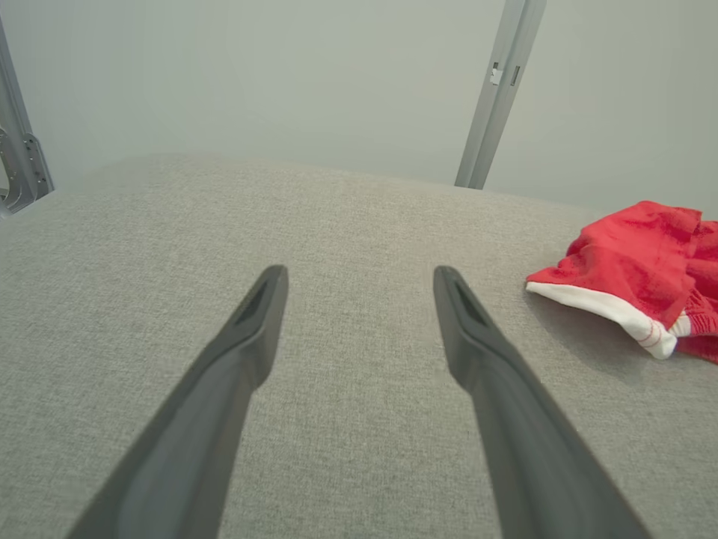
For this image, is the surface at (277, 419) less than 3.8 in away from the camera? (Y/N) N
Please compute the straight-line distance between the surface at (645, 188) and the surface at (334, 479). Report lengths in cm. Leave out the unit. 94.5
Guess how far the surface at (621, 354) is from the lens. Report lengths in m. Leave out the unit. 0.260
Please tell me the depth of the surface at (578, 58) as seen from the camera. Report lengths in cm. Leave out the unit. 66.9
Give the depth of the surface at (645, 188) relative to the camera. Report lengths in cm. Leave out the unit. 80.4
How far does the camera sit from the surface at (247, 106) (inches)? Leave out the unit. 29.0
